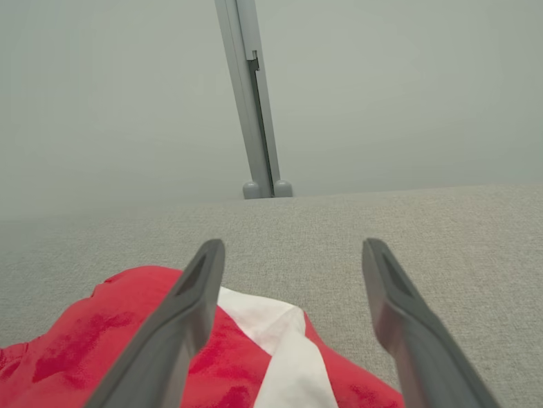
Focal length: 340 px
Camera-to-surface at <126, 49> range?
[A] 314 millimeters
[B] 669 millimeters
[C] 458 millimeters
Answer:
B
Range to the surface at <362, 52>?
[A] 1531 millimeters
[B] 965 millimeters
[C] 2427 millimeters
[D] 609 millimeters
Answer:
D
Are the camera and the garment at <72, 357> more than 300 millimeters apart?
[A] No
[B] Yes
Answer:
A
What is the distance between the camera and the surface at <290, 299>?
[A] 530 millimeters
[B] 752 millimeters
[C] 373 millimeters
[D] 263 millimeters
Answer:
D
What distance is the surface at <420, 235> from the camera at?
[A] 320 millimeters
[B] 205 millimeters
Answer:
A
